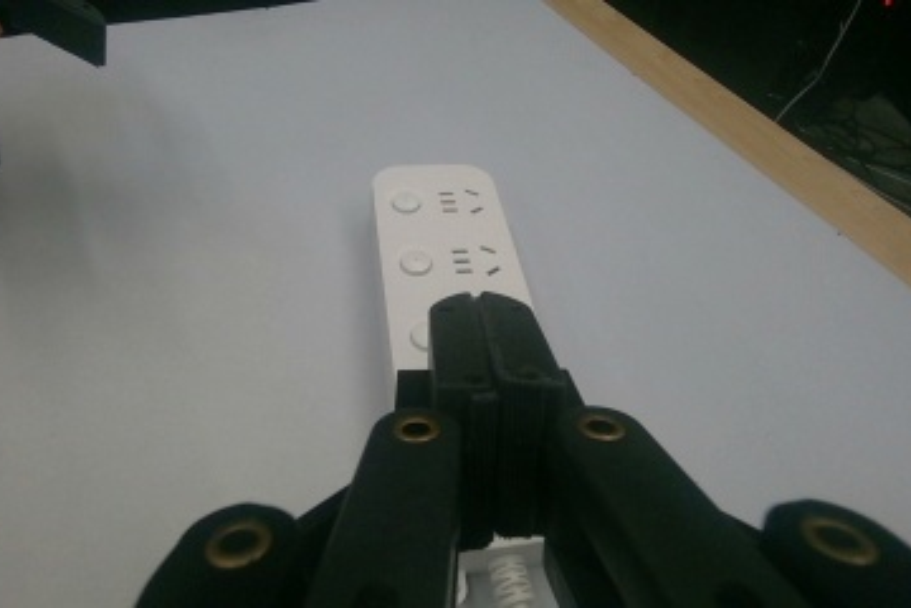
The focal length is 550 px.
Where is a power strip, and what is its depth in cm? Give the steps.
Pixel: (449, 254)
Edge pixels: (383, 281), (519, 268)
Span in pixels = sqrt((519 - 383)**2 + (281 - 268)**2) = 137 px
Actual span ~ 6.5 cm
Depth = focal length * actual span / span in pixels = 550 * 6.5 / 137 = 26.1 cm
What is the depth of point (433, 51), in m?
0.445
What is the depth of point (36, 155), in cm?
33.4
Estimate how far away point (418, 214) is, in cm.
28.1
